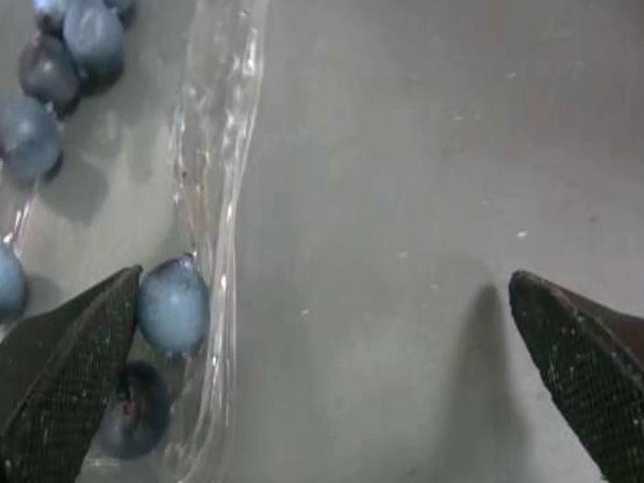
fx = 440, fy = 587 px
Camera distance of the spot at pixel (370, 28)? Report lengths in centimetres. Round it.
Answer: approx. 16cm
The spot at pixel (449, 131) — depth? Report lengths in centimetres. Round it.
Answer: approx. 15cm
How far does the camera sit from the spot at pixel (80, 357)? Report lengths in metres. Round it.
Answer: approx. 0.09m
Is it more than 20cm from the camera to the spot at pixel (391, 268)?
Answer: no
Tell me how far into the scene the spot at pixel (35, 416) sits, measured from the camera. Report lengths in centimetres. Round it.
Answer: approx. 7cm
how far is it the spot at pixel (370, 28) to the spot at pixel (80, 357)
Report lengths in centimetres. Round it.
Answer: approx. 13cm
